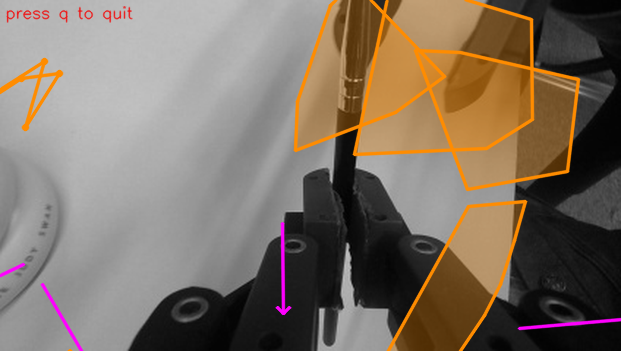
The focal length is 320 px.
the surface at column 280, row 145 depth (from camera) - 22.3 centimeters
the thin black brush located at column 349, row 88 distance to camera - 8.5 centimeters
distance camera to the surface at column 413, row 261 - 6.7 centimeters
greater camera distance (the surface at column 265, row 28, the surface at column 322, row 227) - the surface at column 265, row 28
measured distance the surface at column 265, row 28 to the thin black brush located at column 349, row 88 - 21.6 centimeters
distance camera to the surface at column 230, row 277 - 18.2 centimeters
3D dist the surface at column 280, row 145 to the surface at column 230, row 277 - 9.3 centimeters
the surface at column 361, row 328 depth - 17.8 centimeters
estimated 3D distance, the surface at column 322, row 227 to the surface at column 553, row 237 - 30.9 centimeters
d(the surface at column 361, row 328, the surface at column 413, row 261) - 13.1 centimeters
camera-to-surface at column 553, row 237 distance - 28.9 centimeters
